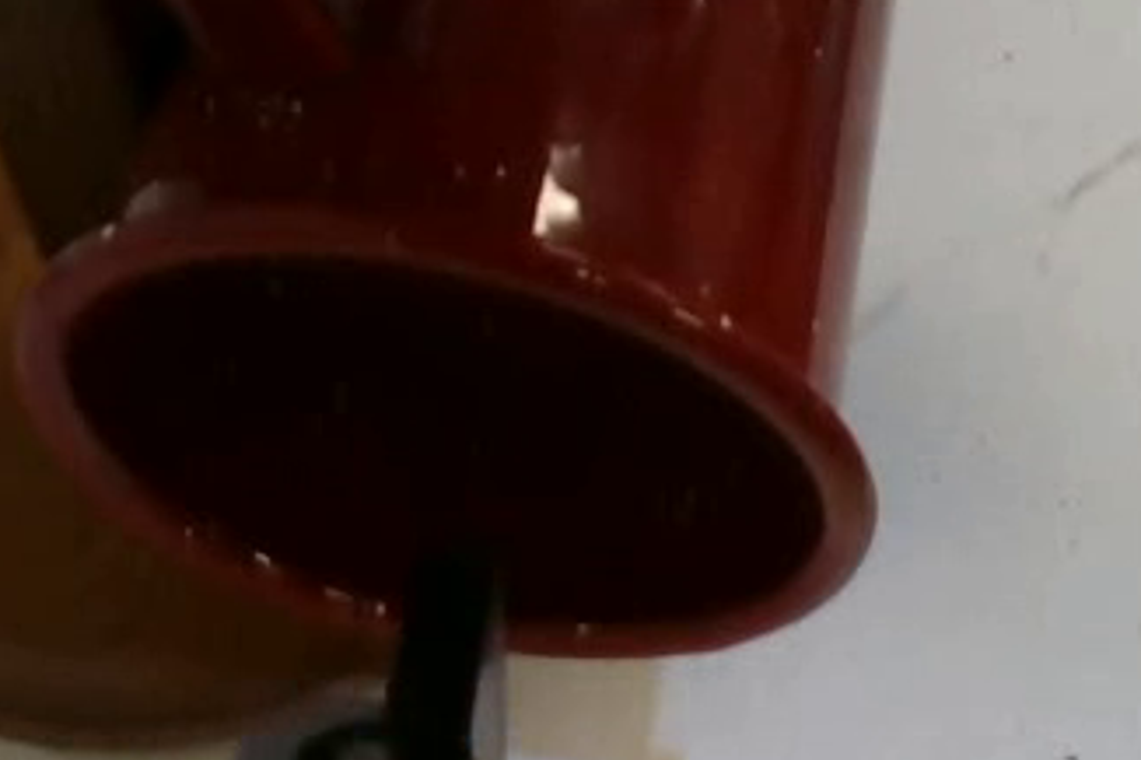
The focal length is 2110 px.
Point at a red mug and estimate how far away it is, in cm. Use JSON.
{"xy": [481, 264], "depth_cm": 20.6}
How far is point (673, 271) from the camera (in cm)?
21.2
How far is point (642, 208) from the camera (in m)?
0.21
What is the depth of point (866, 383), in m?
0.34
